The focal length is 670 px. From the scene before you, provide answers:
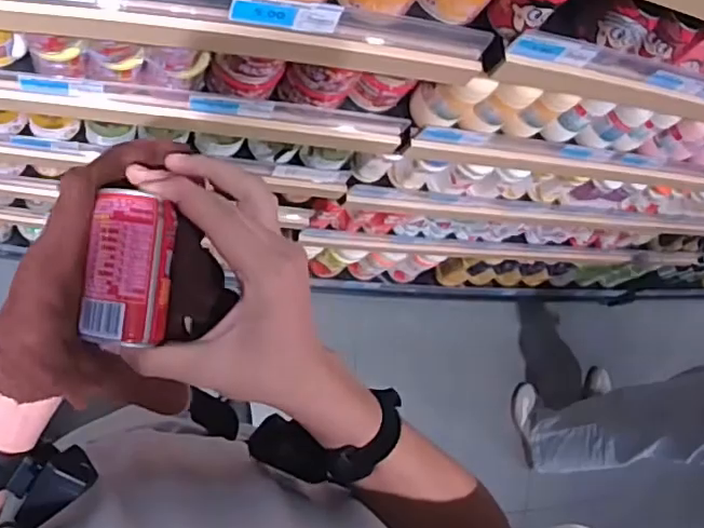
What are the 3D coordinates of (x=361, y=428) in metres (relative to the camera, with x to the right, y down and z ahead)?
(0.011, 0.108, 0.437)

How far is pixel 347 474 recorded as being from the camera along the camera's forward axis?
450mm

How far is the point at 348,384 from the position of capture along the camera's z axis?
1.442 ft

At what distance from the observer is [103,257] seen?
0.347m

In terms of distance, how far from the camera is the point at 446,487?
1.574ft

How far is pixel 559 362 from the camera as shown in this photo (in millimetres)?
1889

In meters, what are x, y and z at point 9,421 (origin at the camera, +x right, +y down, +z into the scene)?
(-0.203, 0.106, 0.367)

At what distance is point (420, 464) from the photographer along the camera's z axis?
464 mm

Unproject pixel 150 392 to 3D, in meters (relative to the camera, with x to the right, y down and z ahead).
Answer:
(-0.133, 0.090, 0.436)

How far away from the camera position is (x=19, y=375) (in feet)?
1.153

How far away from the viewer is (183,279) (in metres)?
0.371

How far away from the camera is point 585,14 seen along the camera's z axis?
0.625 m
